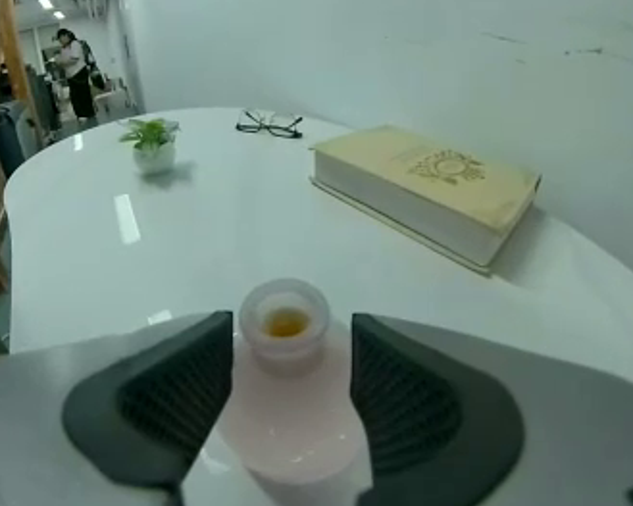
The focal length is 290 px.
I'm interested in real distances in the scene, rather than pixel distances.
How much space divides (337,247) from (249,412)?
0.170 meters

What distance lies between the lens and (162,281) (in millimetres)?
259

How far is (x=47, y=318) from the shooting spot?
0.210m

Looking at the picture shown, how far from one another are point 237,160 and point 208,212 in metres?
0.146

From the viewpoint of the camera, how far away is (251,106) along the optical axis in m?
0.813

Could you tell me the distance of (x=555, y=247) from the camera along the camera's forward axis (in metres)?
0.269

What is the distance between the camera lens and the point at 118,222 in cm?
32.1

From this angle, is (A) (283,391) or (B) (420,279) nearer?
(A) (283,391)

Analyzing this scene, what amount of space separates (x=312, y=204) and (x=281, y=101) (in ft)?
1.510

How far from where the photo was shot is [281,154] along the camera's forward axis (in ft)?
1.517

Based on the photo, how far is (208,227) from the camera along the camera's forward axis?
1.057ft

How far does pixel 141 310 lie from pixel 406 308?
219mm

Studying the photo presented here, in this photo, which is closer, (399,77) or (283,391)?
(283,391)

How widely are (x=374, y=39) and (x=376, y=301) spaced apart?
1.346ft

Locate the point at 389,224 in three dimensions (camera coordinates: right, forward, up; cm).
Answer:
(7.4, 29.5, 2.7)

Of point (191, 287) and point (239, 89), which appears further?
point (239, 89)

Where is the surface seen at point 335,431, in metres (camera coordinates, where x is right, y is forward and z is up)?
(0.012, 0.170, -0.106)

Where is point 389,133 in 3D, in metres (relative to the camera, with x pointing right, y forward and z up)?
(0.099, 0.355, 0.152)

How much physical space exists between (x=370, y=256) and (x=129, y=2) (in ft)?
11.851

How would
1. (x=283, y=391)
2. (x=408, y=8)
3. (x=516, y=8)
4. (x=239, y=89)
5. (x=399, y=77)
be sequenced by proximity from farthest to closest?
1. (x=239, y=89)
2. (x=399, y=77)
3. (x=408, y=8)
4. (x=516, y=8)
5. (x=283, y=391)

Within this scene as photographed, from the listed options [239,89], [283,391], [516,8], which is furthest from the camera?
[239,89]

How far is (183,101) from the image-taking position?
1.415 meters

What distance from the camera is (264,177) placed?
0.407 m
